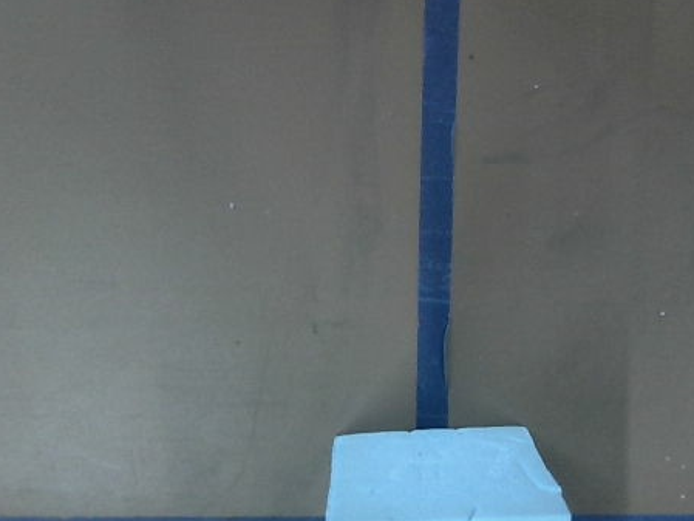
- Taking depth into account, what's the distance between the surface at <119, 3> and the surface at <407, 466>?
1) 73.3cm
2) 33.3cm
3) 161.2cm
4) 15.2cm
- 4
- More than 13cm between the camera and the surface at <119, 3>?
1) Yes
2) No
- 1
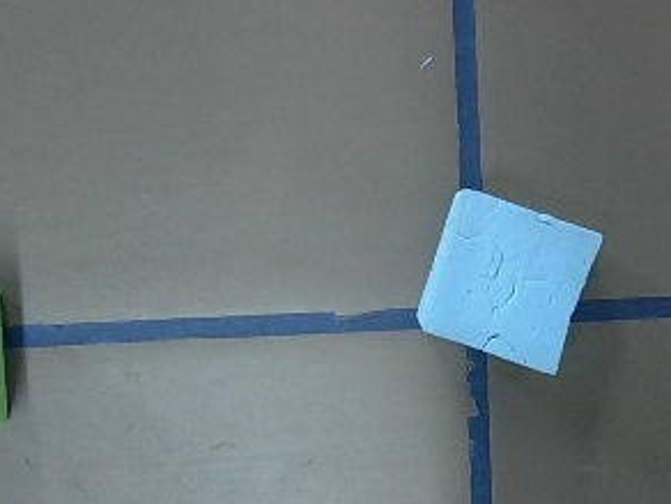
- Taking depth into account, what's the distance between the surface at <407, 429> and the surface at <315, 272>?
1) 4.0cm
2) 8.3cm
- 2
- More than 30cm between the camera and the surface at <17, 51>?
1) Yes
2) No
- 1
